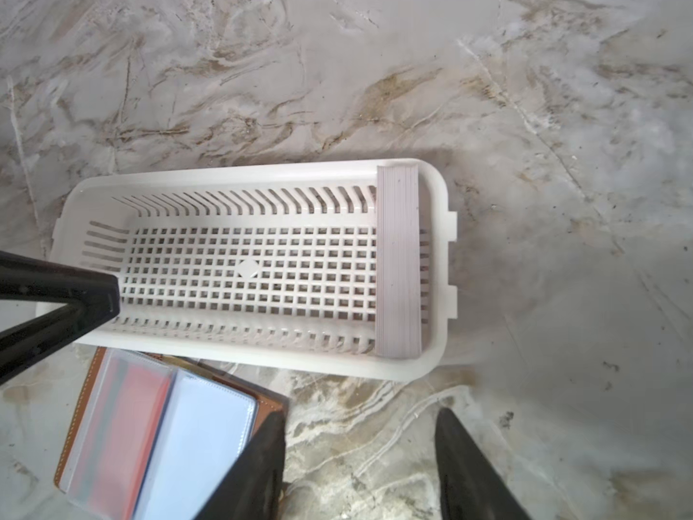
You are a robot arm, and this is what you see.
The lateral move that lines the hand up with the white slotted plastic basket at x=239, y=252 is 8.4cm to the left.
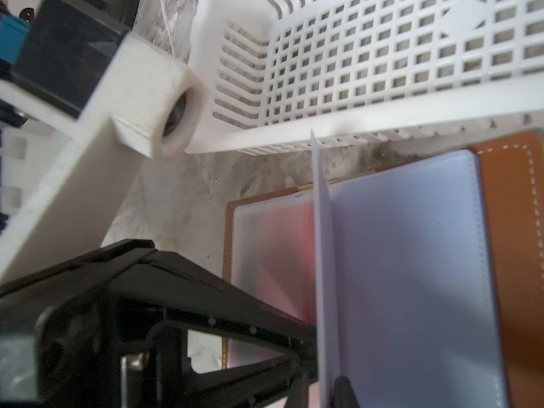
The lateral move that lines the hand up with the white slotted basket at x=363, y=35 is 2.2cm to the right.
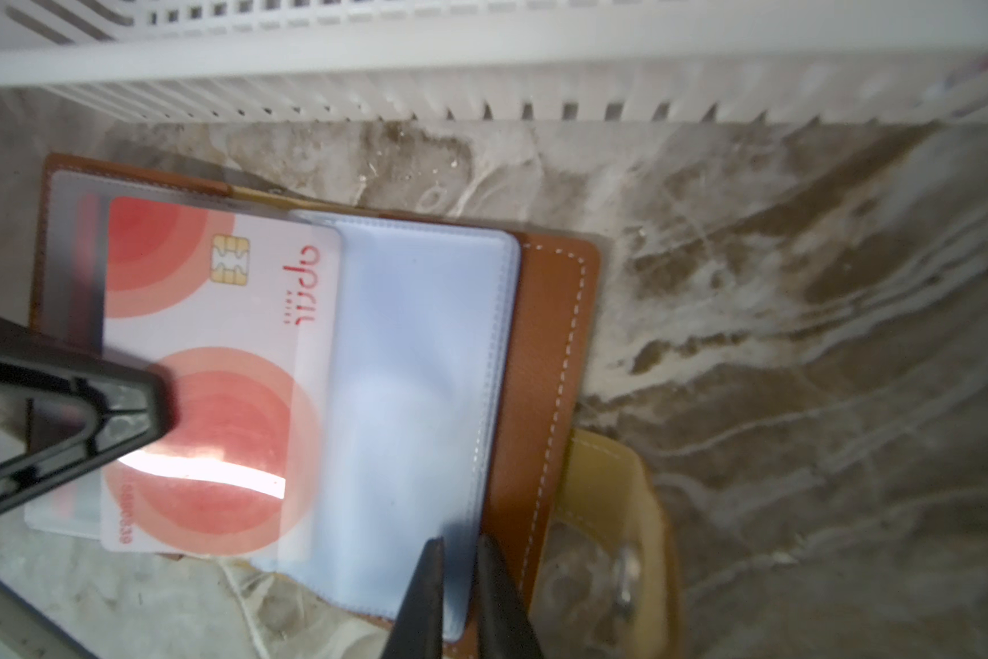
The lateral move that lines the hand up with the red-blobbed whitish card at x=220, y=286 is 5.8cm to the left.
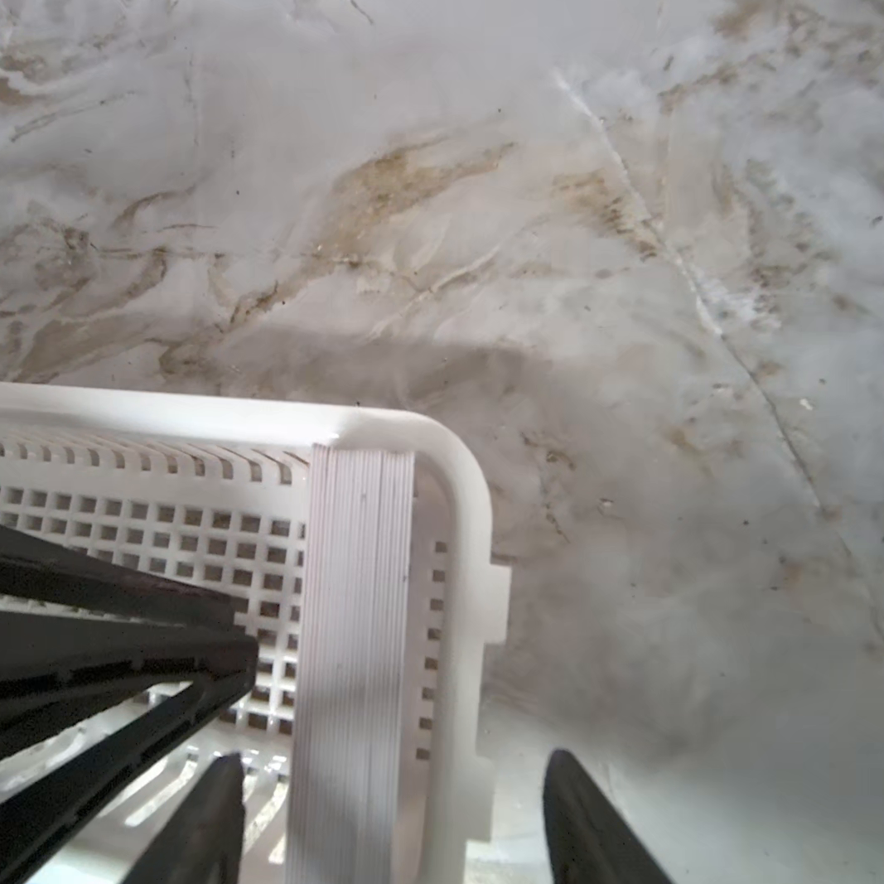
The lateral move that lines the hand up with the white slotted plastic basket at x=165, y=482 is 6.9cm to the left.
